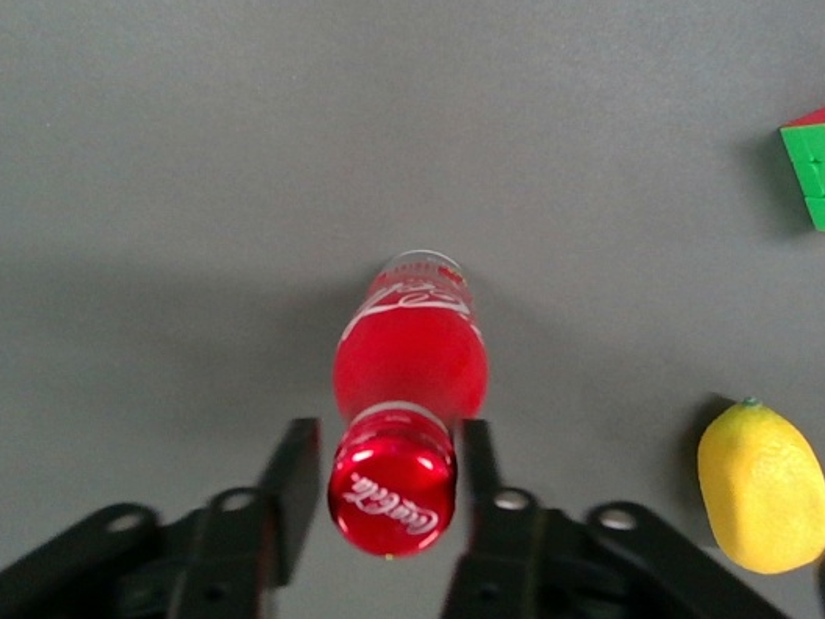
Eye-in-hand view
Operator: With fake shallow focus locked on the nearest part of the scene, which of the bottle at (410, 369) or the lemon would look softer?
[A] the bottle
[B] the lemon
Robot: [B] the lemon
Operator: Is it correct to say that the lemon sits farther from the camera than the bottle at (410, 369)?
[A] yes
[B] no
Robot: [A] yes
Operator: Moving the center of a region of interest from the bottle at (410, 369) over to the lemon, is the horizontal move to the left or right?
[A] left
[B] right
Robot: [B] right
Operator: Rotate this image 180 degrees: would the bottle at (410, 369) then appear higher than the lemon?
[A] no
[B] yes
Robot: [A] no
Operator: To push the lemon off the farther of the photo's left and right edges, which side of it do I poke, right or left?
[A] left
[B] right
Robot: [B] right
